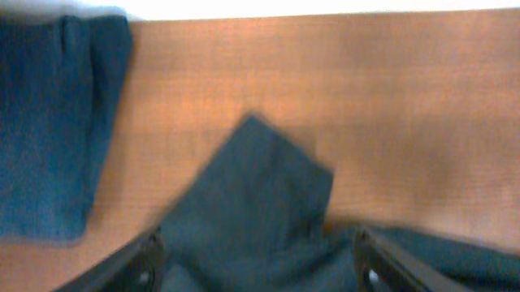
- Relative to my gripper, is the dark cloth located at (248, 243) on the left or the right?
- My answer: left.
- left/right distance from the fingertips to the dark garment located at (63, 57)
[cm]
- Best guess: 21.3 cm to the left.
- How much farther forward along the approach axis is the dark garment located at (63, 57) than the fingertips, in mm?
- Roughly 224 mm ahead of the tips.
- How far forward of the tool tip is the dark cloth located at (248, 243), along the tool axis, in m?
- 0.129 m.
